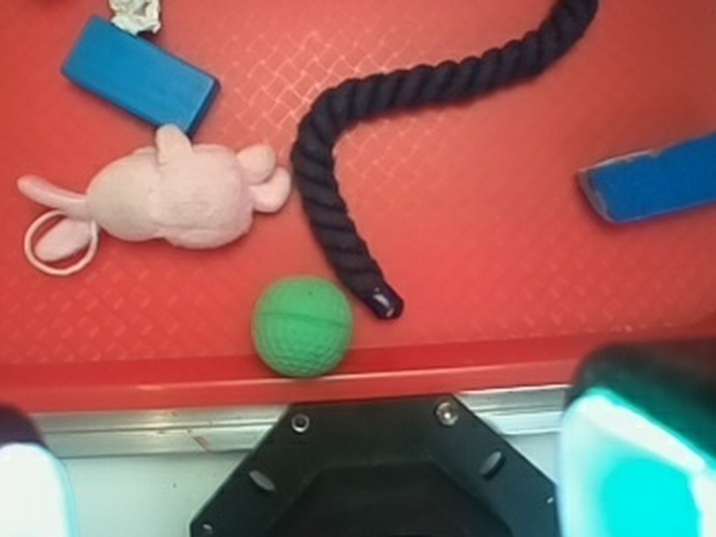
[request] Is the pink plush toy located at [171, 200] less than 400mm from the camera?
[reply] yes
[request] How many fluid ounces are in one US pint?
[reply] 16 fluid ounces
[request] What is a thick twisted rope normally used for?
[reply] It is used for tying, pulling or securing things.
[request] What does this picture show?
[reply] A red surface seen from above holds a plush toy, a ball, a piece of rope, blue blocks and a crumpled scrap, with dark gripper parts along the bottom edge.
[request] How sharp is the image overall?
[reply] Slightly soft and blurry
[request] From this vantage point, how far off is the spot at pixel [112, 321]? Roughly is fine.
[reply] 275mm
